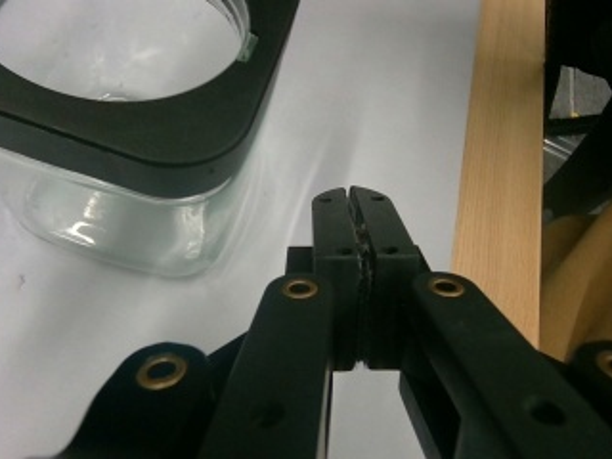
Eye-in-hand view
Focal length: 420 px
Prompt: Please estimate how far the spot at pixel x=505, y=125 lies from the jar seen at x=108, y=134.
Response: Approximately 24.4 cm.

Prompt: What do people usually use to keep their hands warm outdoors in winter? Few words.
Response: gloves or mittens

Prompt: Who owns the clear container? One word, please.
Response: Unknown

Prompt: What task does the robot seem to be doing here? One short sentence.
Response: The gripper is closed and empty near a clear container, so the exact task isn't clear, but it may be about to work with the container.

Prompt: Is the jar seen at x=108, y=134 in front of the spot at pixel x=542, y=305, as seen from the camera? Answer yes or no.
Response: Yes

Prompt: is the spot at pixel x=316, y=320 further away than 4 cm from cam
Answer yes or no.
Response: Yes

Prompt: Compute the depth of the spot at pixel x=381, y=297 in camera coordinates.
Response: 8.3 cm.

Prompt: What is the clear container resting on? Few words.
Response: a white surface

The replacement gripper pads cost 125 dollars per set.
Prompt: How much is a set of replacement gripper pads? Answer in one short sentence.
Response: A set of replacement gripper pads costs 125 dollars.

